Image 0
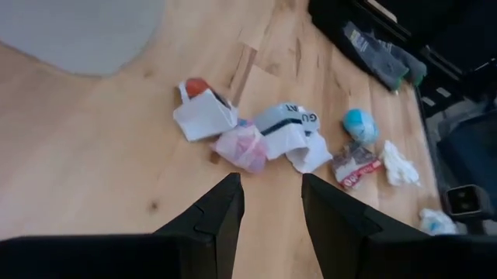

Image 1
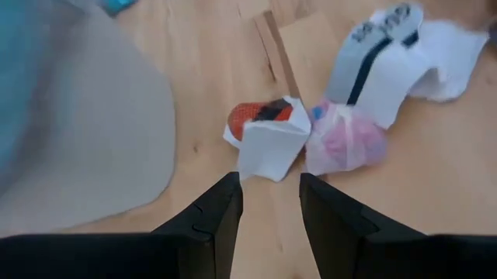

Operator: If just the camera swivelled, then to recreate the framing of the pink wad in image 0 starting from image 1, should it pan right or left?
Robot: Right.
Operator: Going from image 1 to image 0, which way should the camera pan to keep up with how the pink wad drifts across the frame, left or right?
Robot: Left.
